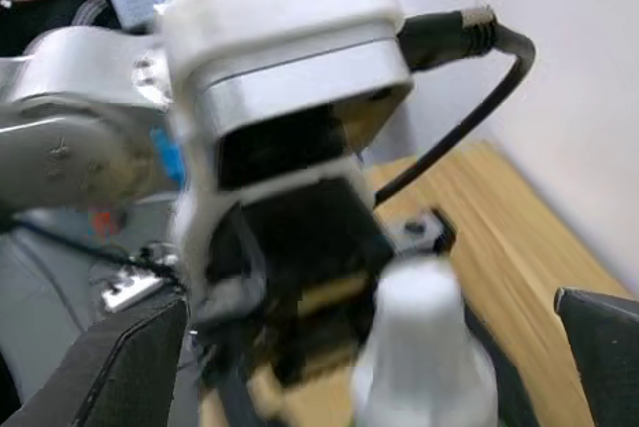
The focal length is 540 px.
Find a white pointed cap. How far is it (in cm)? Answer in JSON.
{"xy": [421, 383], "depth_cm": 8.9}
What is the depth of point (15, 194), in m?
0.211
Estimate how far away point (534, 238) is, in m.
0.395
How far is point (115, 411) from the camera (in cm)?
6.9
